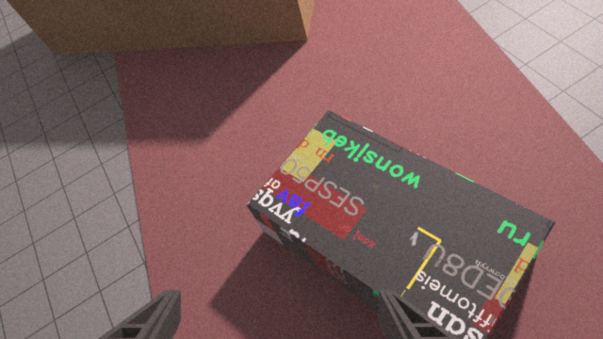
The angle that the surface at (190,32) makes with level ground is 90 deg.
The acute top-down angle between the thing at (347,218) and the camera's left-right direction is 39 deg.
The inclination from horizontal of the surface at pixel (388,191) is 0 deg.
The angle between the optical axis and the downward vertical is 33 deg.
